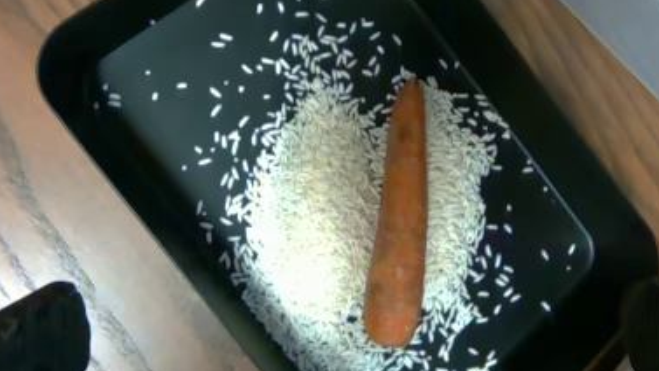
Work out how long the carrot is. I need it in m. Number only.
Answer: 0.125
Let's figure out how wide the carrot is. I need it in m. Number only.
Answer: 0.022
